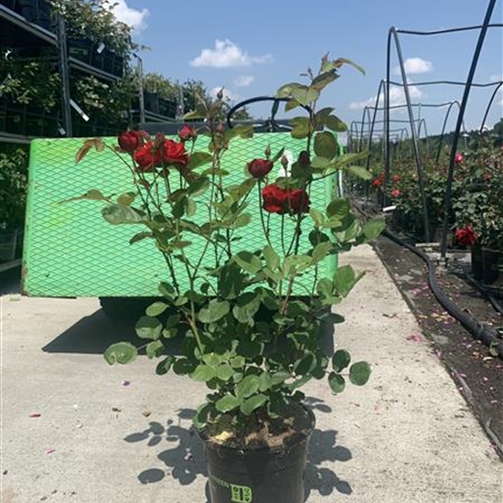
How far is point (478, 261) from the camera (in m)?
4.980
